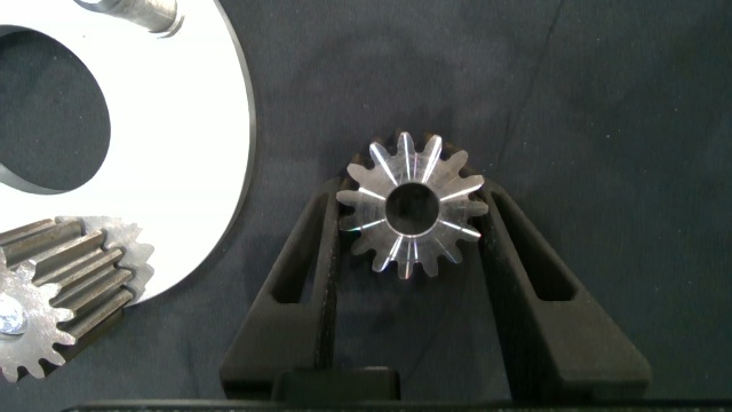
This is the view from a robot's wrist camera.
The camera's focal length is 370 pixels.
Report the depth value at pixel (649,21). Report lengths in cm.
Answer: ~11.2 centimetres
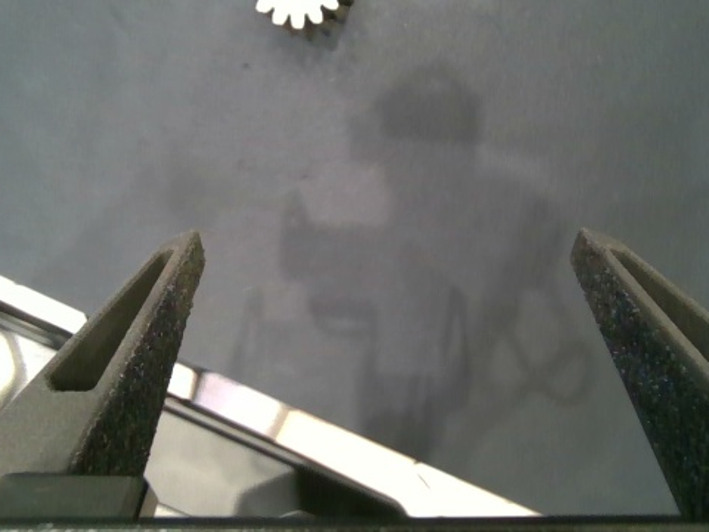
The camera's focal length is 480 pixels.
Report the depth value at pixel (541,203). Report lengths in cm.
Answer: ~22.4 centimetres
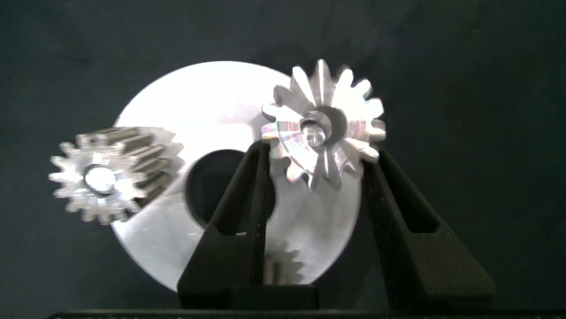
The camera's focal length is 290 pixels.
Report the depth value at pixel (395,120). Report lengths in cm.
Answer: ~15.1 centimetres
